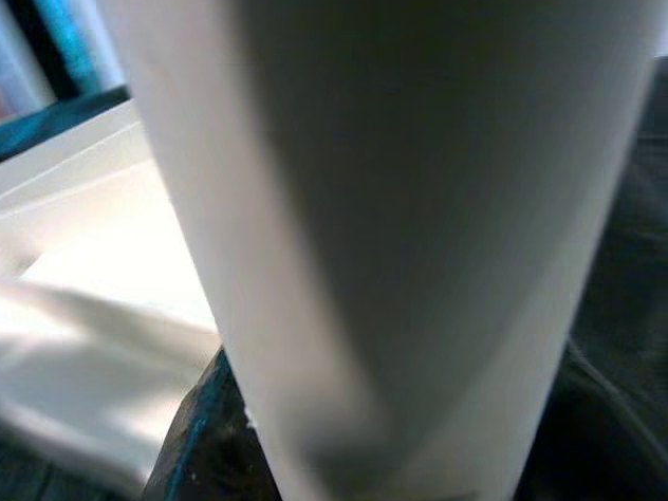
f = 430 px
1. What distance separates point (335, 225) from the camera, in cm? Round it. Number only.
5
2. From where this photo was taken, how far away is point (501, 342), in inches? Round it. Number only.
2
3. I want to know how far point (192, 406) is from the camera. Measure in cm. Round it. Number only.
6
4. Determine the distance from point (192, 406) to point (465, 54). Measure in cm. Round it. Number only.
6
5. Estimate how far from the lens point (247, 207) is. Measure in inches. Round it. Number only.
2
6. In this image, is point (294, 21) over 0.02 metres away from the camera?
yes
